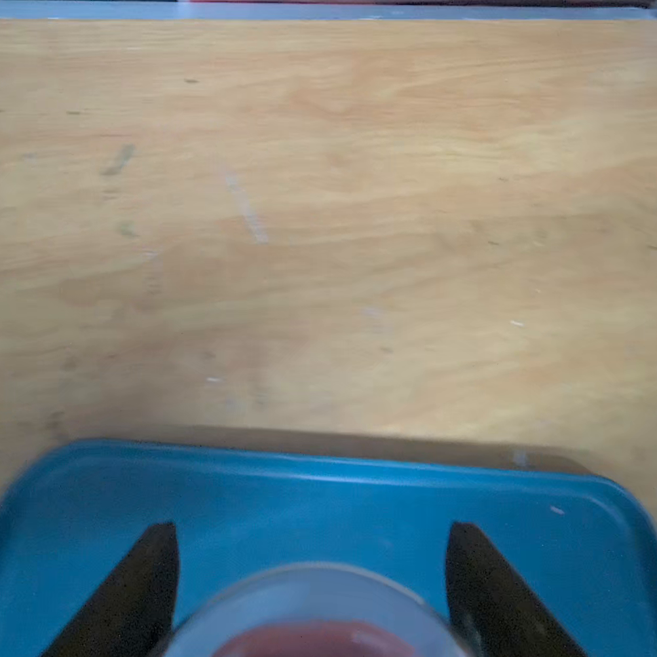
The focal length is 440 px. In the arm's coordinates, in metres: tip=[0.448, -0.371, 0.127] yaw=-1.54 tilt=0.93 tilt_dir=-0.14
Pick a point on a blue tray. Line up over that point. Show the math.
Blue tray: at (260, 512)
Going straight down, the gripper lands at: (245, 534)
Gap right in the picture ≈ 0.005 m
Gap up in the picture ≈ 0.008 m
Picture right, in the arm's axes = (cos(yaw), sin(yaw)) = (cos(-1.54), sin(-1.54)) = (0.031, -1.000)
Picture up, in the arm's axes = (-sin(yaw), cos(yaw)) = (1.000, 0.031)
Move = gap right × picture right + gap up × picture up = 0.005 × (0.031, -1.000) + 0.008 × (1.000, 0.031) = (0.008, -0.005) m
New position = tip + move = (0.448, -0.371) + (0.008, -0.005) = (0.456, -0.376) m
Length of the move = √(0.008² + (-0.005)²) = 0.009 m
Lined up to begin with (within 0.02 m)? 0.009 < 0.02, so yes
